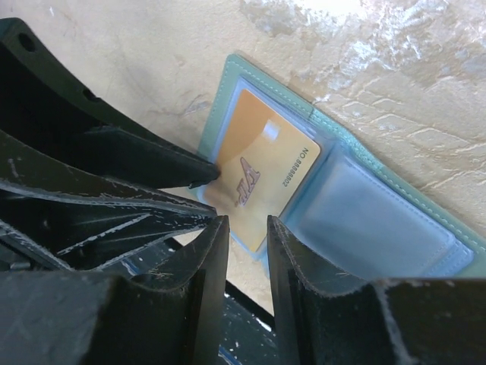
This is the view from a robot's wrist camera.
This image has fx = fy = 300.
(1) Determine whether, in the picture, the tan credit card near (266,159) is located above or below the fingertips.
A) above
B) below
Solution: A
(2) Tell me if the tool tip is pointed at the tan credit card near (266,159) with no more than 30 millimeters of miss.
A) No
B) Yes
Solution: B
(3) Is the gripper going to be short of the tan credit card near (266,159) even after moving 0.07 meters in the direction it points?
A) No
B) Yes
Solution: A
